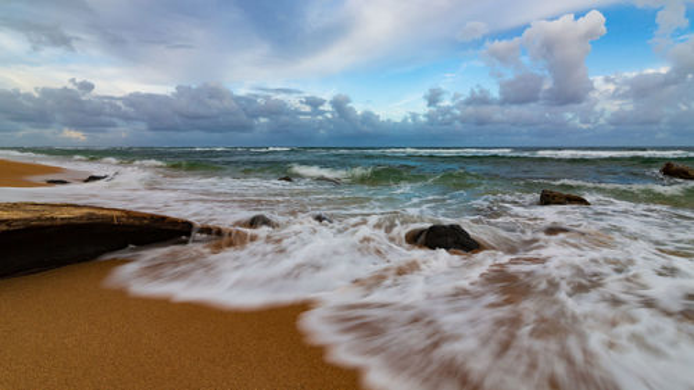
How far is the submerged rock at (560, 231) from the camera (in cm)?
410.5
